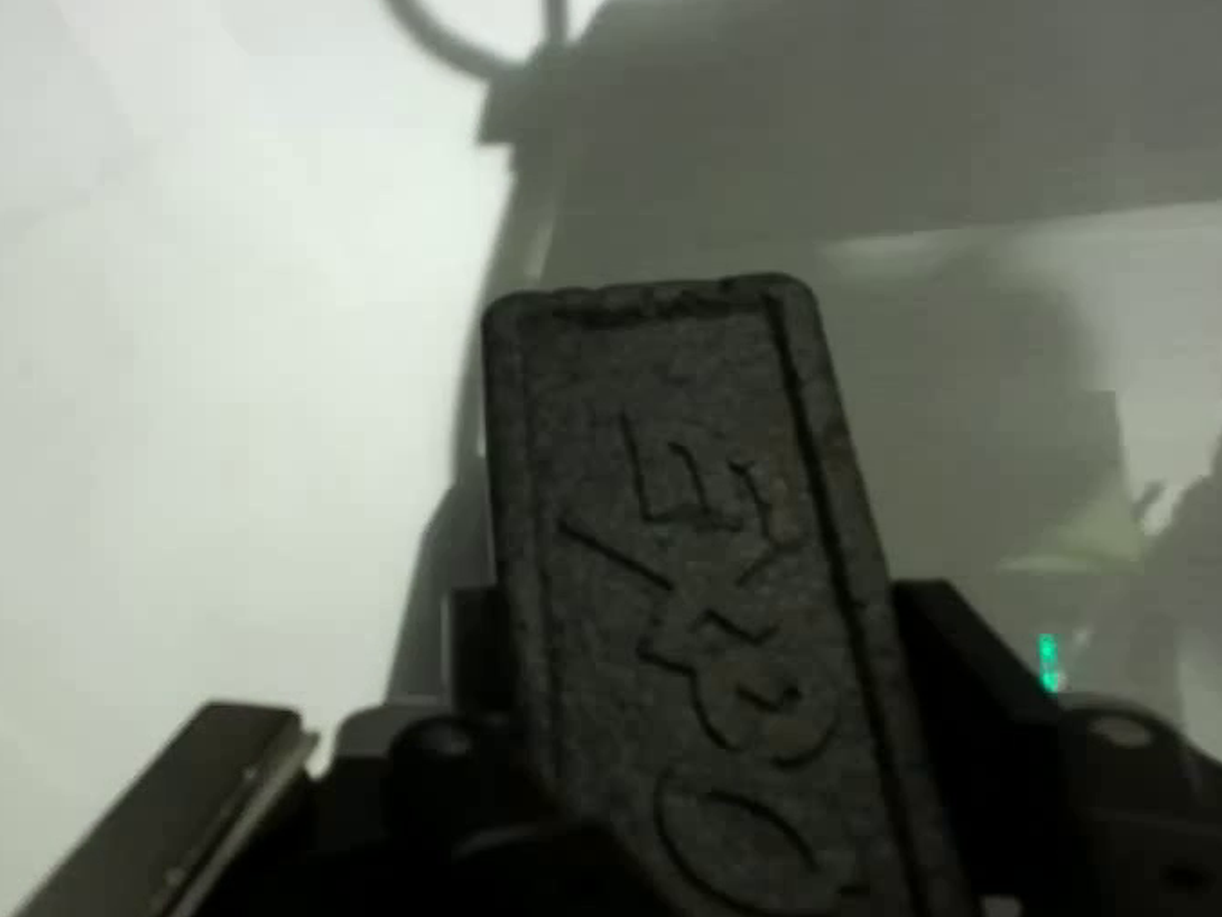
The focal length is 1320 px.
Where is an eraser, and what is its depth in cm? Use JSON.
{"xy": [688, 587], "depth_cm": 15.8}
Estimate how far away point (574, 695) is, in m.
0.152
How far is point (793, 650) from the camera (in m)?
0.154
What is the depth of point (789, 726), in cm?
14.8
